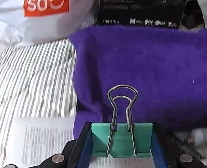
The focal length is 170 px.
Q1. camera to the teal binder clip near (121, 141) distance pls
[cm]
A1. The teal binder clip near (121, 141) sits about 10.6cm away.

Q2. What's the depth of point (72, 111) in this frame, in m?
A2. I'd estimate 0.239m.

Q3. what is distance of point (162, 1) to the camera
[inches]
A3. Estimated at 13.2in.

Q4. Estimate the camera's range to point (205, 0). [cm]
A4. I'd say 33.9cm.

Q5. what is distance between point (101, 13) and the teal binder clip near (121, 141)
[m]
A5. I get 0.326m.

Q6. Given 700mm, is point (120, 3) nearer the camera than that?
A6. Yep

